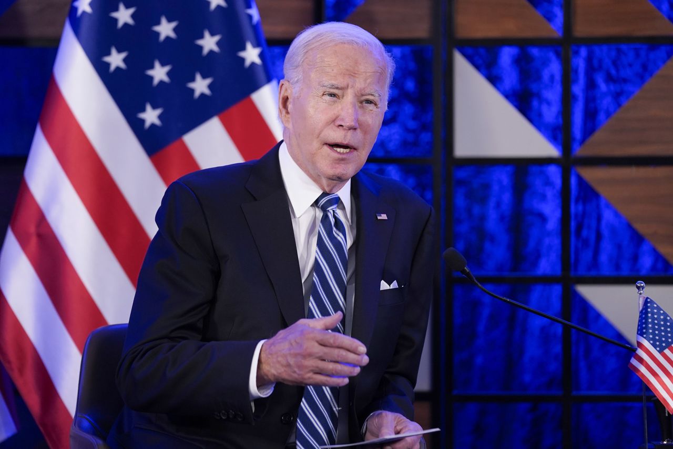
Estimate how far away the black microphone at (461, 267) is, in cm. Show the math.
Edge pixels: (446, 249), (634, 351)
Real span across the view ≈ 30.8 cm
Span in the image = √((634 - 446)² + (351 - 249)²) = 214 px
Focal length ≈ 4600 px
Depth = focal length × real span / span in the image = 4600 × 30.8 / 214 = 662.1 cm
